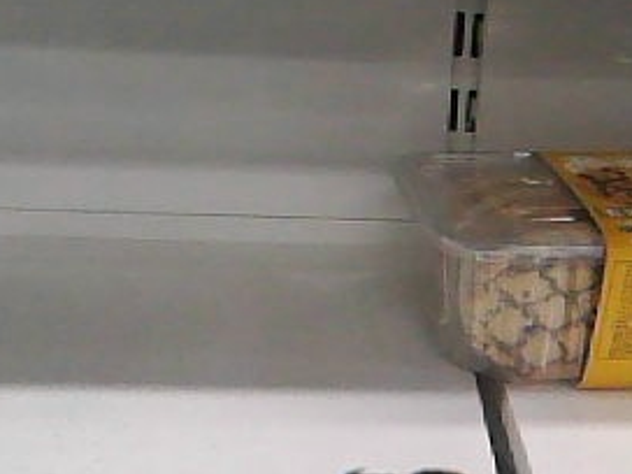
The distance between the lens and the spot at (22, 421) is 0.549 metres.
The spot at (414, 10) sits 0.707 metres from the camera.
Between the spot at (431, 372) and the spot at (24, 133), the one more in the foreground is the spot at (431, 372).
The straight-line distance between the spot at (263, 121) and the spot at (414, 10) is 0.119 metres.
In camera coordinates, the spot at (263, 121) has a depth of 0.739 metres.
